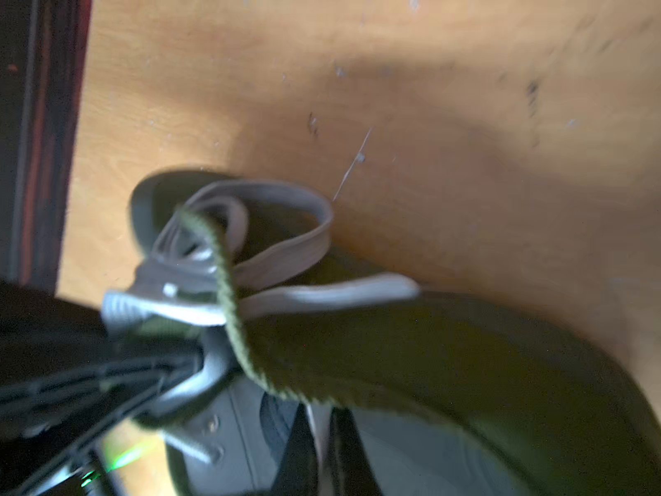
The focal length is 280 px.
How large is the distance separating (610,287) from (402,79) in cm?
12.9

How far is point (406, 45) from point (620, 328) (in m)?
0.155

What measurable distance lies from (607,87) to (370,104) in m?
0.099

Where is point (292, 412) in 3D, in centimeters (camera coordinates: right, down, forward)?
(-1.7, 6.6, 11.8)

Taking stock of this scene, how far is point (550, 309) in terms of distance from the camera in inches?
4.97

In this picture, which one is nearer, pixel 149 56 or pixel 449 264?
pixel 449 264

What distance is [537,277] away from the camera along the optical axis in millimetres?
128

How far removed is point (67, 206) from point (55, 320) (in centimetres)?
44.3

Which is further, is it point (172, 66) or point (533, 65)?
point (172, 66)

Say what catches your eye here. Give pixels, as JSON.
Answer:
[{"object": "shoe", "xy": [449, 365]}]

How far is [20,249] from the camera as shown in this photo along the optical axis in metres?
0.442

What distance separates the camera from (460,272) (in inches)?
5.60

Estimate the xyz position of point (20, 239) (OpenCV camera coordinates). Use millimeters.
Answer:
(-529, -13, 438)

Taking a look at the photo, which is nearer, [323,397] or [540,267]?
[323,397]

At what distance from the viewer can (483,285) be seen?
0.138 metres

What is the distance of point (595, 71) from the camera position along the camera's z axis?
0.118m

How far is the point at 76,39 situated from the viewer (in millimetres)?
386

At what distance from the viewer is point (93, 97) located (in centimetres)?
34.1
